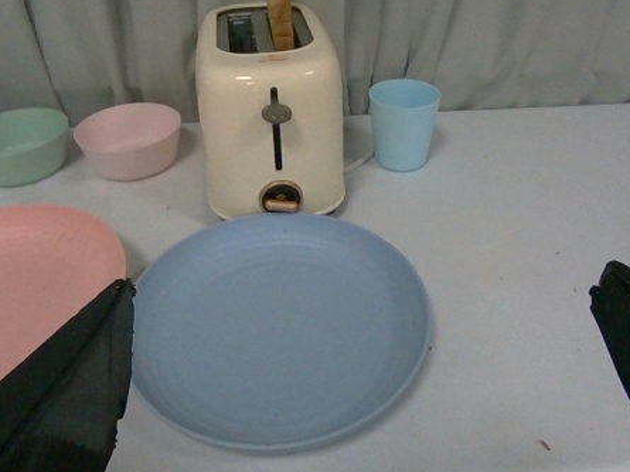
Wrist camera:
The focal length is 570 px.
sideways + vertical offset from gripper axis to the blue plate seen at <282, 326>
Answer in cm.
2 centimetres to the left; 26 centimetres down
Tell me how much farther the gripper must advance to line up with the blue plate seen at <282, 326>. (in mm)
about 232 millimetres
